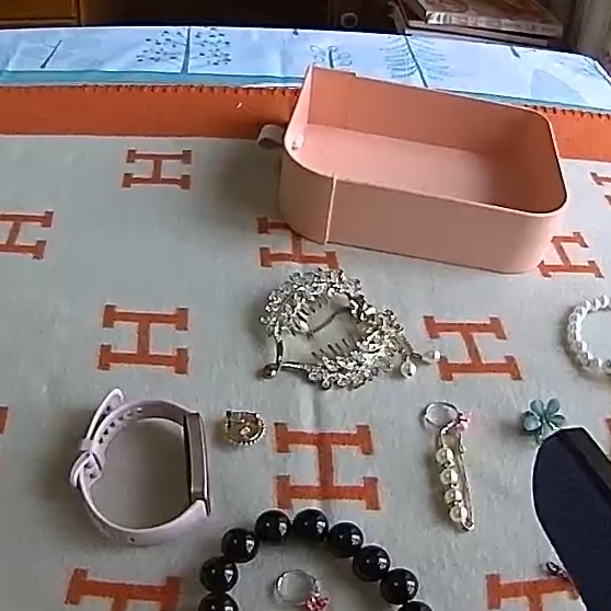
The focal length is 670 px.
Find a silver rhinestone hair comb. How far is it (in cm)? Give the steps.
Location: (335, 341)
Endpoints: (260, 333), (403, 326)
Size in the image = sqrt((403 - 260)**2 + (333 - 326)**2) = 143 px
True size ~ 7.6 cm
Depth = focal length * true size / size in the image = 670 * 7.6 / 143 = 35.6 cm
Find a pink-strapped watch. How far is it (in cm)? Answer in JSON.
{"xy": [143, 467], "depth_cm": 28.7}
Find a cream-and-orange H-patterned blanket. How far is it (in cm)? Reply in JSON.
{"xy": [50, 291], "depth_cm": 36.5}
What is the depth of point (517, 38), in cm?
95.6
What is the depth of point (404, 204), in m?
0.370
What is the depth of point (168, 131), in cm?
48.7
